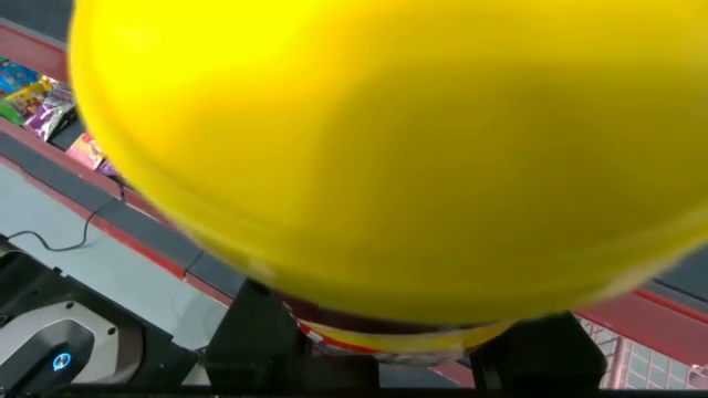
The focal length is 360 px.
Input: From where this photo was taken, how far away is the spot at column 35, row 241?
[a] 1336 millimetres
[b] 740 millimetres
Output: [a]
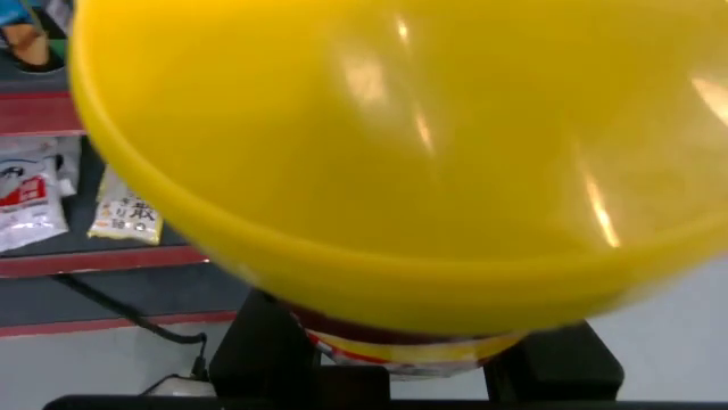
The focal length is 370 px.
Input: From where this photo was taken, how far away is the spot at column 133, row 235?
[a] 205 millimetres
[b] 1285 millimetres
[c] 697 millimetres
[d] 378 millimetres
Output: [c]
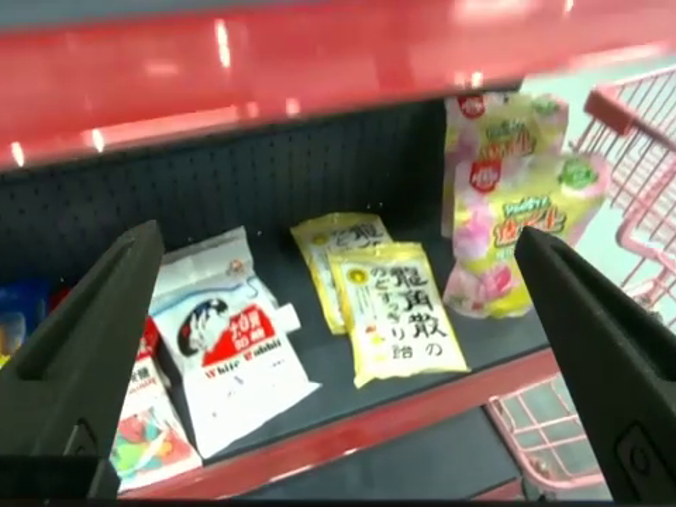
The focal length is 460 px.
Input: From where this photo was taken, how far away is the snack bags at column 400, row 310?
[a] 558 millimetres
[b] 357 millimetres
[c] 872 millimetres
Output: [a]
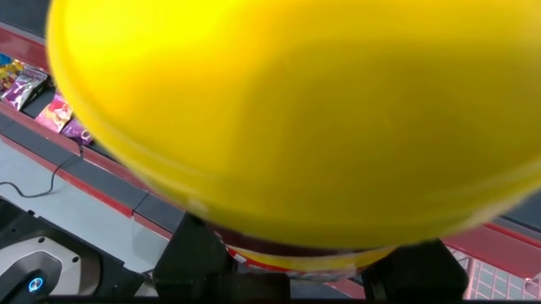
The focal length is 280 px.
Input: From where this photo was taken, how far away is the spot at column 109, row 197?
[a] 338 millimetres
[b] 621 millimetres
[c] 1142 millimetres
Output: [c]
